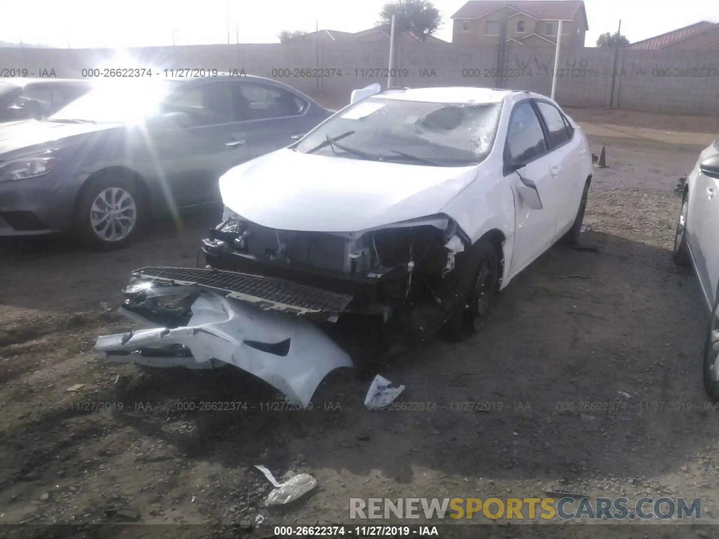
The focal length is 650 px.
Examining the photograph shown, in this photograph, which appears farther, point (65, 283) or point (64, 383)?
point (65, 283)

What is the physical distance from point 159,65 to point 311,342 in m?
20.5

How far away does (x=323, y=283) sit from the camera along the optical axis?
371 cm

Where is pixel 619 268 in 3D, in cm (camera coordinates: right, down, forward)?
(238, -1, 596)

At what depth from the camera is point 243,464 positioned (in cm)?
298

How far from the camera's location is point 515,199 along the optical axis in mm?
4480

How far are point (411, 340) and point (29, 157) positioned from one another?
377 cm

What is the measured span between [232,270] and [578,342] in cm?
234

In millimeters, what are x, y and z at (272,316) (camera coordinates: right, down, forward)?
(-481, 263, 3617)

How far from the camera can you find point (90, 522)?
261 cm

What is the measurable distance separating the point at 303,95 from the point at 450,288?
4.46 m

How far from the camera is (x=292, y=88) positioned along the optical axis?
764cm

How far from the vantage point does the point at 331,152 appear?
4812 millimetres

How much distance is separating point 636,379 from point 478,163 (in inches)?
65.9

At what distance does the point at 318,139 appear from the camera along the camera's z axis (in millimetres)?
5113

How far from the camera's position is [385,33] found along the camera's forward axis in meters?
43.8

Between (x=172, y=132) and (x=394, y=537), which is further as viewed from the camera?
(x=172, y=132)

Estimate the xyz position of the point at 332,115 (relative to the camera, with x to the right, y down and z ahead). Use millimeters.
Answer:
(-226, -1299, 5508)

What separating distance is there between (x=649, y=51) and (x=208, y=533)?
23.6 m

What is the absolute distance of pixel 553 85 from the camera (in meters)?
16.7

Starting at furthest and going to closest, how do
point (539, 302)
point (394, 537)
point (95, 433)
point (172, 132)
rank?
1. point (172, 132)
2. point (539, 302)
3. point (95, 433)
4. point (394, 537)

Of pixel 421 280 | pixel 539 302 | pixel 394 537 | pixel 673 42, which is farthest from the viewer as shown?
pixel 673 42

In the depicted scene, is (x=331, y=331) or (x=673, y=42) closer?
(x=331, y=331)
